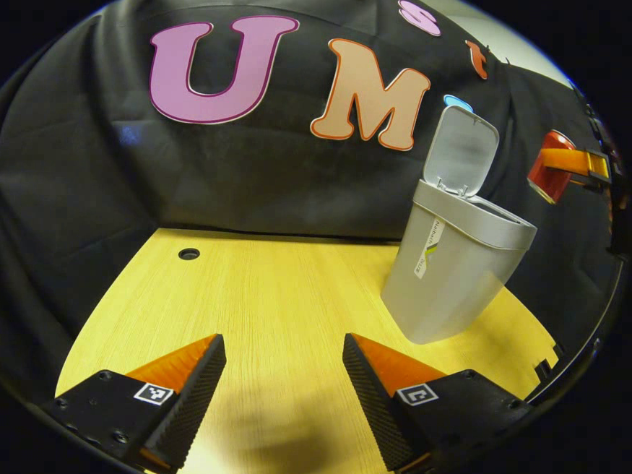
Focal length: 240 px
> From the camera's point of view, is the point at [223, 261] or the point at [459, 118] farther away?
the point at [223, 261]
> Can you tell how far the point at [453, 361] is from the camera? A rough figure will do.
roughly 33 centimetres
> How much farther off is the point at [377, 290] than the bare desk at [258, 293]? A rough figure will do.
roughly 9 centimetres
> How far is the point at [170, 301] from where the picture was taken? A rough figure will do.
roughly 36 centimetres
